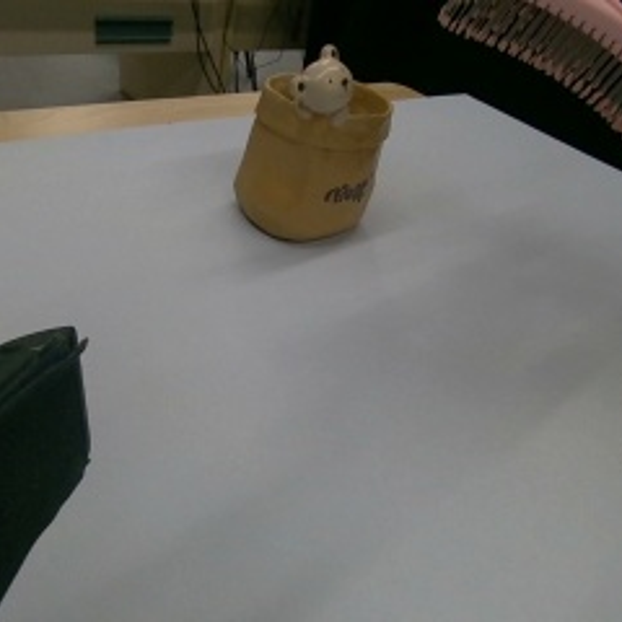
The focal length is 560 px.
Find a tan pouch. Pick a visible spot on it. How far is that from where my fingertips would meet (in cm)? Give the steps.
Where the fingertips would meet: at (347, 348), depth ≈ 11.4 cm
Tan pouch: at (312, 161), depth ≈ 30.2 cm
Forward = object depth - fingertip depth = 30.2 - 11.4 = 18.8 cm
Right of the fingertips ≈ -0.3 cm
Down from the fingertips ≈ -8.8 cm
Straight-line distance = √(forward² + right² + down²) = √(18.8² + (-0.3)² + (-8.8)²) = 20.8 cm
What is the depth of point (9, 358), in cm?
7.6
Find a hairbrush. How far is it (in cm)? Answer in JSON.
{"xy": [576, 66], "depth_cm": 23.5}
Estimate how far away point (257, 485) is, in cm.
20.2
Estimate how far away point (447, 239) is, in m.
0.376
